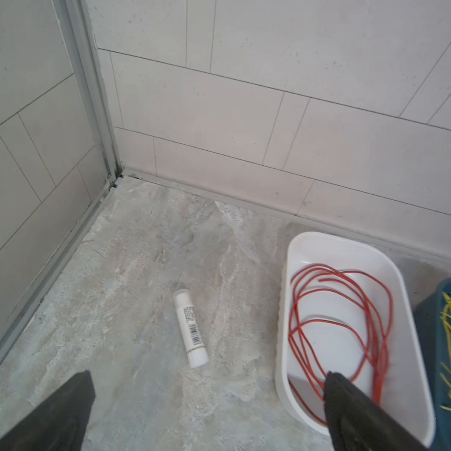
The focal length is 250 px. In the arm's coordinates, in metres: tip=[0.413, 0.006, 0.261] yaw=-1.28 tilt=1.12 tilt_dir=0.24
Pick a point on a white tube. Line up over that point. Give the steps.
White tube: at (189, 333)
Going straight down, the gripper lands at: (184, 427)
Error right in the image: about 0.003 m
Error up in the image: about 0.092 m
Image right, in the arm's axes = (cos(yaw), sin(yaw)) = (cos(-1.28), sin(-1.28)) = (0.287, -0.958)
Image up, in the arm's axes = (-sin(yaw), cos(yaw)) = (0.958, 0.287)
Move = error right * image right + error up * image up = 0.003 * (0.287, -0.958) + 0.092 * (0.958, 0.287) = (0.089, 0.024) m
Target = tip + move = (0.413, 0.006) + (0.089, 0.024) = (0.502, 0.030) m
Distance to move = sqrt(0.089^2 + 0.024^2) = 0.092 m
Lined up to begin with (within 0.02 m)? 0.092 >= 0.02, so no
